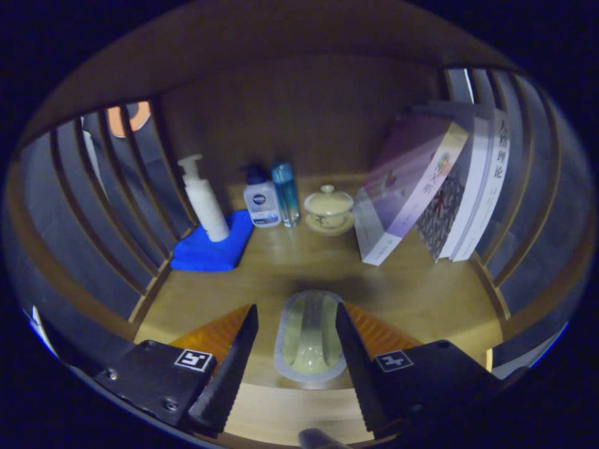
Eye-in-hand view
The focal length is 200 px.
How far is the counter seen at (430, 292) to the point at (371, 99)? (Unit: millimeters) 336 mm
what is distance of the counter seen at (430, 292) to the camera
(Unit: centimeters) 20.7 cm
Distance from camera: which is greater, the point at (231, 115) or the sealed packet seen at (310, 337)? the point at (231, 115)
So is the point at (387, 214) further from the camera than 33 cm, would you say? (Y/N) N
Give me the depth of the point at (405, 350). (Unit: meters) 0.064 m
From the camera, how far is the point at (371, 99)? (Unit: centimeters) 24.1 cm
